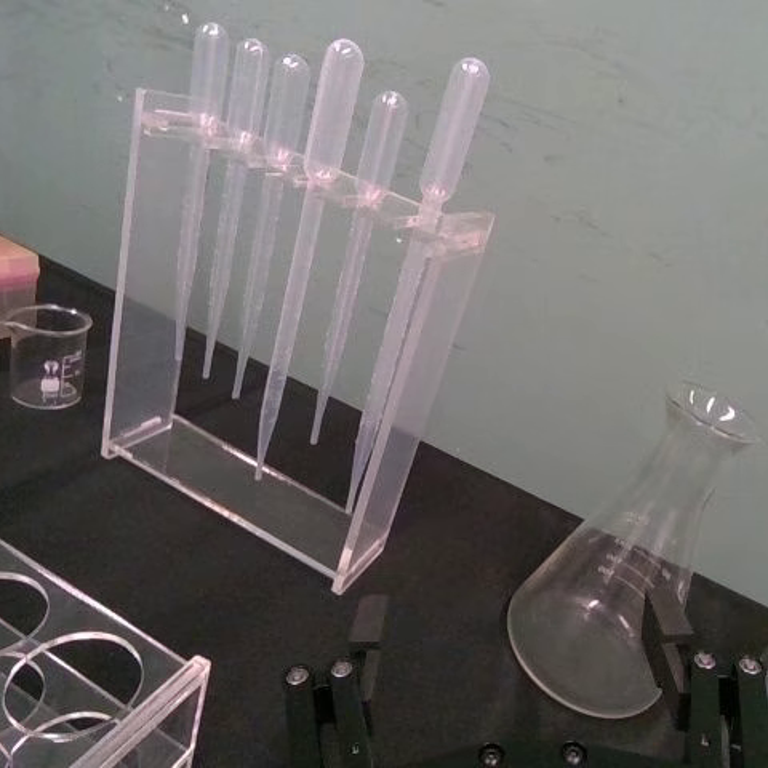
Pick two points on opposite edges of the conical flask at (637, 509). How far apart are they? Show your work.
True size ~ 15.6 cm
Edges: (563, 703), (685, 385)
Size in pixels = sqrt((685 - 563)**2 + (703 - 385)**2) = 341 px
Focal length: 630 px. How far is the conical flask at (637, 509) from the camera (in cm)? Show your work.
Distance = focal length * true size / size in pixels = 630 * 15.6 / 341 = 28.8 cm
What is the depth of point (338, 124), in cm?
24.3
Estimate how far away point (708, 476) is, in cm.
26.1
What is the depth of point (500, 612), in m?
0.331
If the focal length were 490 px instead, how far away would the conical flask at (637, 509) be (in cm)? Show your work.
Distance = focal length * true size / size in pixels = 490 * 15.6 / 341 = 22.4 cm
